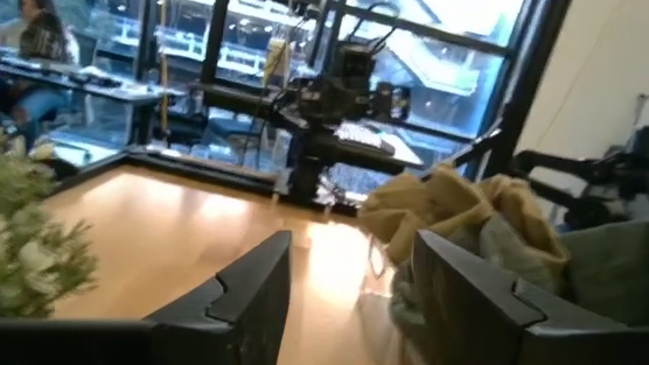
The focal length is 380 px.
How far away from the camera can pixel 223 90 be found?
1191 millimetres

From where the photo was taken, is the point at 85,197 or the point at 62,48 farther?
the point at 62,48

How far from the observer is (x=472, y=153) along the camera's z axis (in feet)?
2.480

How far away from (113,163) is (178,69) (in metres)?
3.216

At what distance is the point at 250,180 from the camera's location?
807mm

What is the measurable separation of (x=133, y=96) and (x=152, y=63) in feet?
5.894

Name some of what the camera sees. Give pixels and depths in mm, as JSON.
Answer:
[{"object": "tan hats", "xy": [445, 204], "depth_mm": 394}]

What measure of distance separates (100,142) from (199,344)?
3967 millimetres

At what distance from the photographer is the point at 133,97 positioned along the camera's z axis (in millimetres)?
1893

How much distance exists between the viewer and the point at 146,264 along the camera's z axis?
0.439m

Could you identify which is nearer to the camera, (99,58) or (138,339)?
(138,339)

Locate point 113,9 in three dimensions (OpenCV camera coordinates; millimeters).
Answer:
(-1925, -1578, 3384)

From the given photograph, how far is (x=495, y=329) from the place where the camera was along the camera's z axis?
65mm

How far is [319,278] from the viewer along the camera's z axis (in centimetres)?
51.2

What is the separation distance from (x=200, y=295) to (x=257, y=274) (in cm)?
1.2

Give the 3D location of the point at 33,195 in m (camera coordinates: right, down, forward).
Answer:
(-0.133, 0.006, 0.168)

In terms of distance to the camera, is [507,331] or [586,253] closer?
[507,331]

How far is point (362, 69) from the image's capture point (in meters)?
0.616
